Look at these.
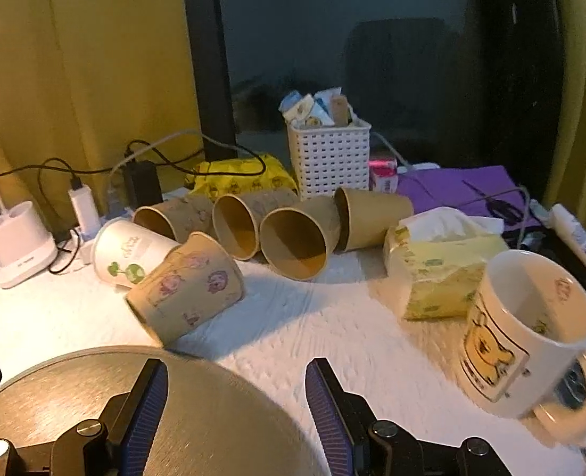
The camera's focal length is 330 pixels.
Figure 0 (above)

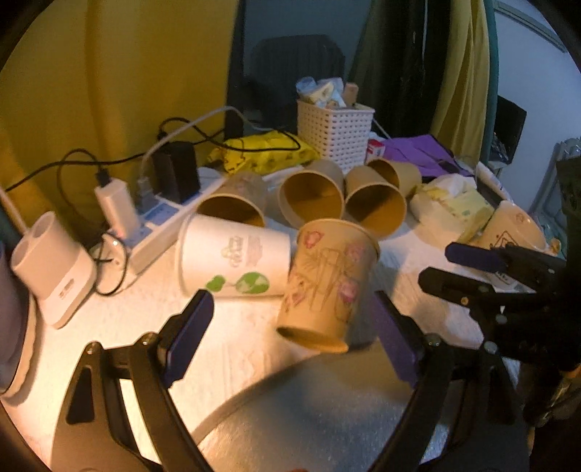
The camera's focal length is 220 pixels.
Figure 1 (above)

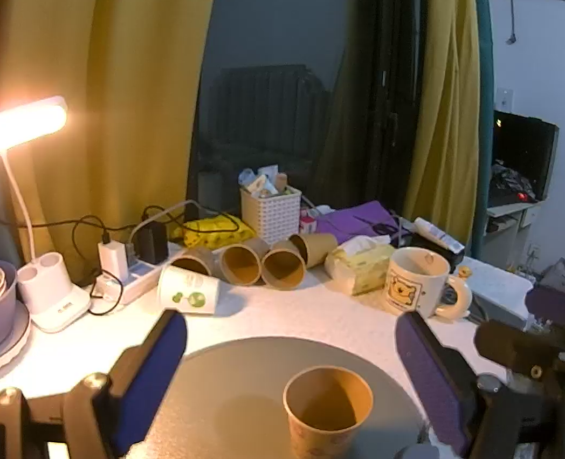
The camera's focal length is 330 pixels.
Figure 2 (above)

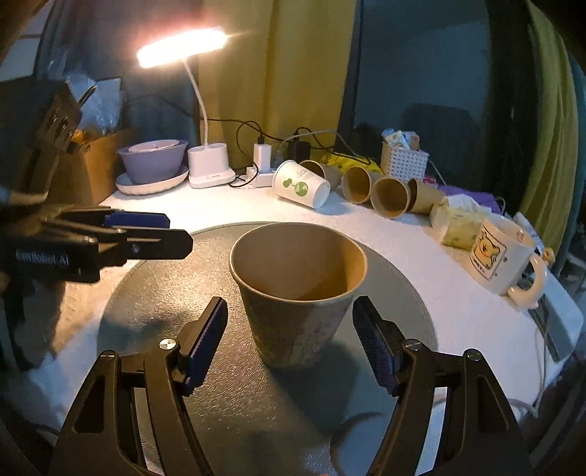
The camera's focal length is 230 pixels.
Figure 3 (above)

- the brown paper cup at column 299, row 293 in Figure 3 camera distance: 16.9cm.
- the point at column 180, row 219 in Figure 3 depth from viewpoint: 32.4cm.
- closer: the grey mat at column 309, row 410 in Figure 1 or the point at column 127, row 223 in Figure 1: The grey mat at column 309, row 410 in Figure 1.
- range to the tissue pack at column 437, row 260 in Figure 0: 25.4cm.
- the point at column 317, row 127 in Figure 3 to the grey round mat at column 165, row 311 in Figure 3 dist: 48.3cm.
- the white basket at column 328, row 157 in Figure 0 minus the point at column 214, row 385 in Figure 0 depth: 19.5cm.
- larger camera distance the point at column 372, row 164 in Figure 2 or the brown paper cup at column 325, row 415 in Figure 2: The point at column 372, row 164 in Figure 2.
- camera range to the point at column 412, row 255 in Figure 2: 52.6cm.
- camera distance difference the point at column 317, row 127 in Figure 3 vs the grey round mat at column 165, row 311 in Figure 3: 30.8cm.
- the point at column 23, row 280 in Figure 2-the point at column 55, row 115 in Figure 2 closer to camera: The point at column 55, row 115 in Figure 2.
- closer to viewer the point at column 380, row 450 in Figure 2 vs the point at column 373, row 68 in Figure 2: The point at column 380, row 450 in Figure 2.
